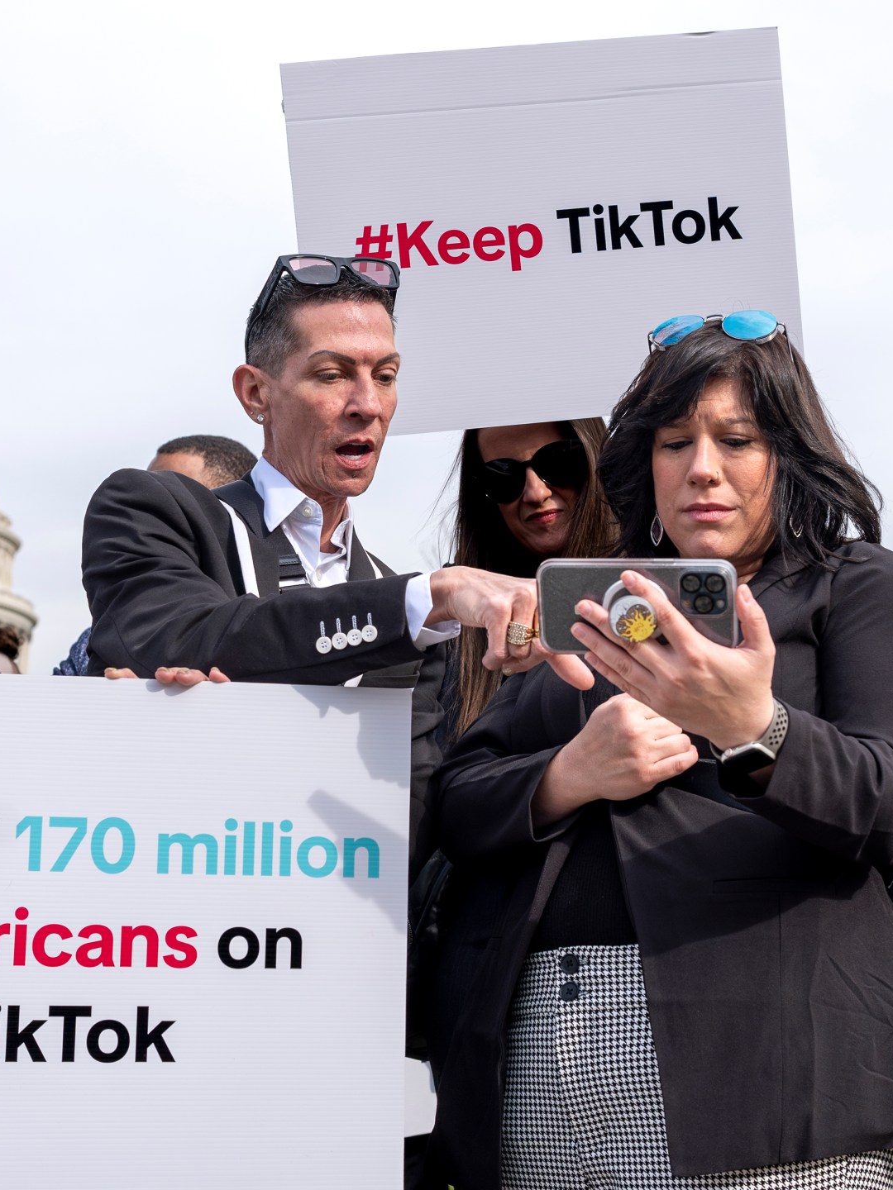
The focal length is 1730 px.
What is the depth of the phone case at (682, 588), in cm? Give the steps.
Endpoints: (539, 607), (734, 598)
Actual size ≈ 28.5 cm
Apparent size = √((734 − 539)² + (607 − 598)²) = 195 px
Distance = focal length × actual size ÷ apparent size = 1730 × 28.5 ÷ 195 = 252.8 cm
